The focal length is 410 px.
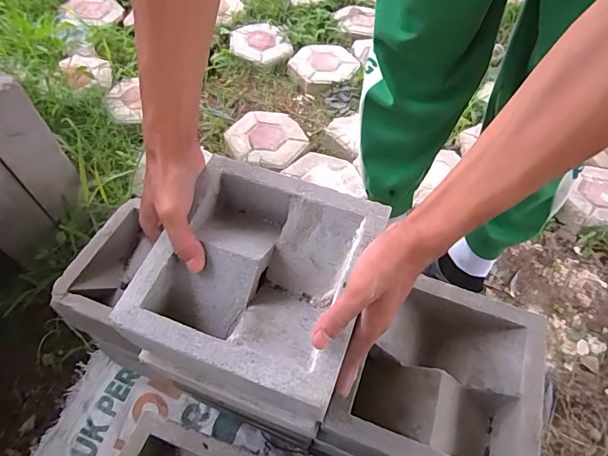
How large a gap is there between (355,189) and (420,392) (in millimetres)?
633

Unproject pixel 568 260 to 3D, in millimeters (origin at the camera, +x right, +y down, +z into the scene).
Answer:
(588, 71, 919)

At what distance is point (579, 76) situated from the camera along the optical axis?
25.6 centimetres

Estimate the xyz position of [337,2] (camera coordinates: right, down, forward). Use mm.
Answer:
(118, -790, 1450)

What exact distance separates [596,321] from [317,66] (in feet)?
3.205

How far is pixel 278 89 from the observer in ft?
4.070

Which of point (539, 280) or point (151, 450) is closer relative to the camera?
point (151, 450)

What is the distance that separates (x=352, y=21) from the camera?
1.397 m

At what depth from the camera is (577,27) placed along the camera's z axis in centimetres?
26.5

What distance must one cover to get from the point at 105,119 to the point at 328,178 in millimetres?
575

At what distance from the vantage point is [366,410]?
42.6 centimetres

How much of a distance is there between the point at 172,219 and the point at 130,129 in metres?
0.793

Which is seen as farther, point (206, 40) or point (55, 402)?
point (55, 402)

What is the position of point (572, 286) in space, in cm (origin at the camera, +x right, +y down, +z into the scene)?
(58.2, 12.7, 89.3)

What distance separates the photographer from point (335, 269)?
41.9cm

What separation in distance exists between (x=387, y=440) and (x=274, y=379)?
0.147m

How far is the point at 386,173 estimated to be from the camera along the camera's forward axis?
693 millimetres

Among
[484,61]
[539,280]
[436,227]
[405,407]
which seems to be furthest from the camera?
[539,280]

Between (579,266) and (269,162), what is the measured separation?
2.434ft

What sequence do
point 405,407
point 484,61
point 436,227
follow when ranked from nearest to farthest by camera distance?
1. point 436,227
2. point 405,407
3. point 484,61

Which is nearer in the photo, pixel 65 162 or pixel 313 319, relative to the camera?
pixel 313 319

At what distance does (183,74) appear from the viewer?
0.364 meters

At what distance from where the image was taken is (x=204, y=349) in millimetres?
339
